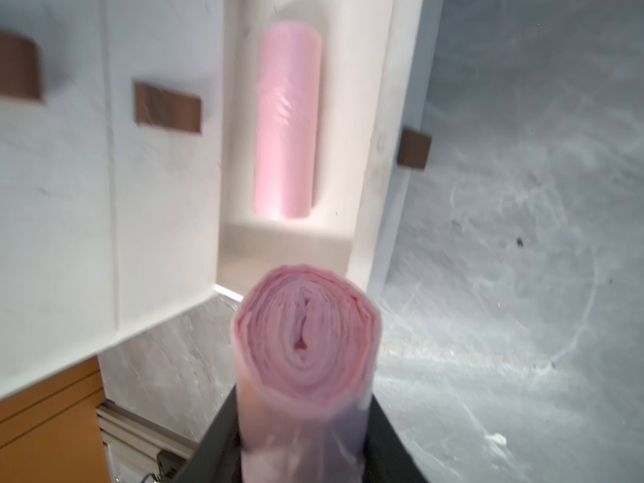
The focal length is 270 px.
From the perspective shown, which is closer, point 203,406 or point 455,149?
point 455,149

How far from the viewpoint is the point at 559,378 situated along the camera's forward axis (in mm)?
199

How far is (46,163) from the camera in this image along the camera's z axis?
4.16 inches

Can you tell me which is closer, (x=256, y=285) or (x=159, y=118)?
(x=256, y=285)

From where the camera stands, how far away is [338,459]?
0.217 ft

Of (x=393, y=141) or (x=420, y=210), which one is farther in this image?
(x=420, y=210)

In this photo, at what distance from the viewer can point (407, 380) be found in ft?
0.797

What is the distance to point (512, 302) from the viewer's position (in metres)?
0.203

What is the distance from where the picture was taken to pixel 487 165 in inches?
7.70

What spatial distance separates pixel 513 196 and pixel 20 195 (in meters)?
0.268

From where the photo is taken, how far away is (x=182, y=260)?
0.597 ft

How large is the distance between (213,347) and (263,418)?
326mm

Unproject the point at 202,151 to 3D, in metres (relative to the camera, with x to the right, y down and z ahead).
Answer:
(-0.083, -0.057, 0.178)

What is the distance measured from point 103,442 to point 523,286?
791 millimetres

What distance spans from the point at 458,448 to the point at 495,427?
0.036 metres

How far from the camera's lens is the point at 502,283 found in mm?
203

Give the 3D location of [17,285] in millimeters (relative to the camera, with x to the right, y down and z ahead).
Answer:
(-131, 18, 106)

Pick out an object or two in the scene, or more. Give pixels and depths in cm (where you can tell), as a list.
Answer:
- held pink roll (304, 347)
- resting pink roll (287, 125): 19.5 cm
- bottom drawer (364, 125)
